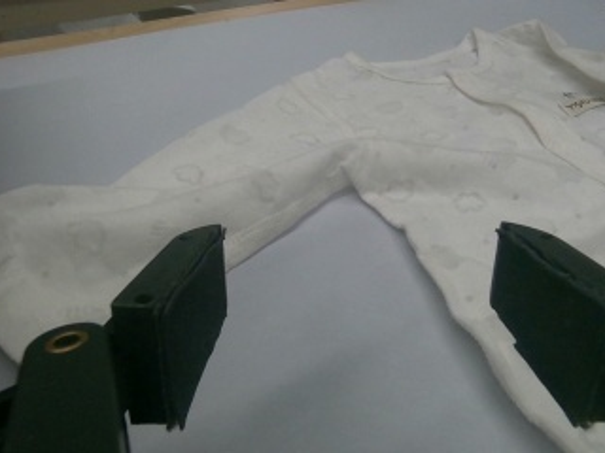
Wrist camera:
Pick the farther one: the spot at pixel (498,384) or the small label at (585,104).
the small label at (585,104)
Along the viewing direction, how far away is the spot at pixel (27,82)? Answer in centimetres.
28.5 centimetres
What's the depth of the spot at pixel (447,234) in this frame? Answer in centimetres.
18.0 centimetres
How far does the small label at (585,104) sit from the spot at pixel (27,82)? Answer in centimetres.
37.6 centimetres
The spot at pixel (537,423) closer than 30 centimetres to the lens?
yes
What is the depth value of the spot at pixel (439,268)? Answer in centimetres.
16.5 centimetres
